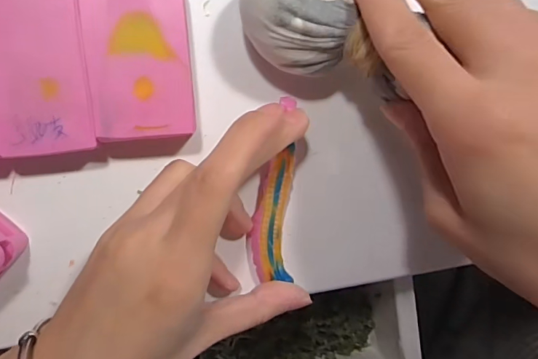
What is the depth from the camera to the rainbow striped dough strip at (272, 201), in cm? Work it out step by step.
Edge pixels: (280, 98), (277, 282)
Physical size across the view ≈ 8.9 cm
Apparent size = √((280 − 277)² + (282 − 98)²) = 184 px
Focal length ≈ 430 px
Distance from the camera = focal length × physical size / apparent size = 430 × 8.9 / 184 = 20.8 cm
